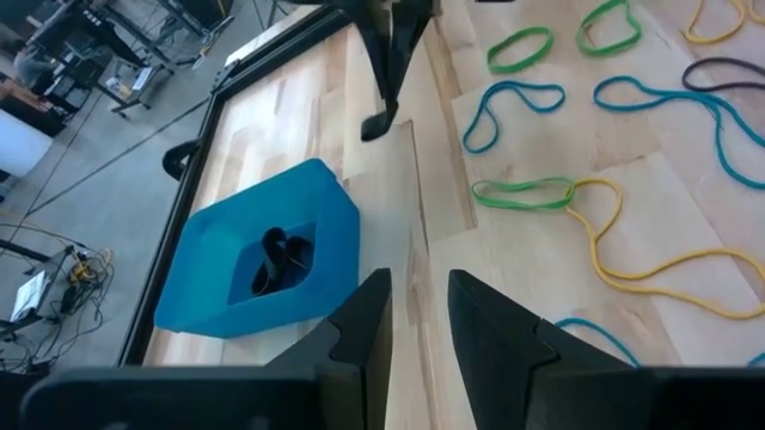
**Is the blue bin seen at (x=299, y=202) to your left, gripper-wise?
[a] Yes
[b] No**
[a]

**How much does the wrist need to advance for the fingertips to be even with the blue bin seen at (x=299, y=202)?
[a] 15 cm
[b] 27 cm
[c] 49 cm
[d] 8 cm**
[b]

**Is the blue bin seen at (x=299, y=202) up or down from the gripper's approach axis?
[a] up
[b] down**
[b]

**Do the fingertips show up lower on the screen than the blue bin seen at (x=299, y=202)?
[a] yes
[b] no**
[a]

